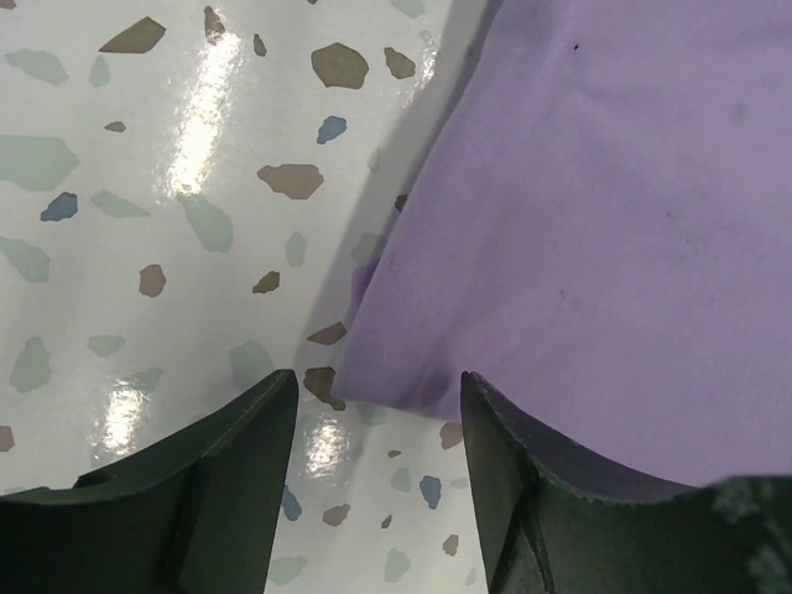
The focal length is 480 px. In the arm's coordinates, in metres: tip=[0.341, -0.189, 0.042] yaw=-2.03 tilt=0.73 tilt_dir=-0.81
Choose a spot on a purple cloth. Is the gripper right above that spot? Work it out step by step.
Purple cloth: pixel (587, 254)
Spot straight below the gripper: (364, 365)
Offset right in the picture ≈ 0.085 m
Offset up in the picture ≈ 0.036 m
Picture right, in the arm's axes = (cos(yaw), sin(yaw)) = (cos(-2.03), sin(-2.03)) = (-0.443, -0.896)
Picture up, in the arm's axes = (-sin(yaw), cos(yaw)) = (0.896, -0.443)
Move = offset right × picture right + offset up × picture up = 0.085 × (-0.443, -0.896) + 0.036 × (0.896, -0.443) = (-0.005, -0.092) m
New position = tip + move = (0.341, -0.189) + (-0.005, -0.092) = (0.336, -0.281) m
Length of the move = √((-0.005)² + (-0.092)²) = 0.092 m
Lined up (within 0.02 m)? 0.092 ≥ 0.02, so no
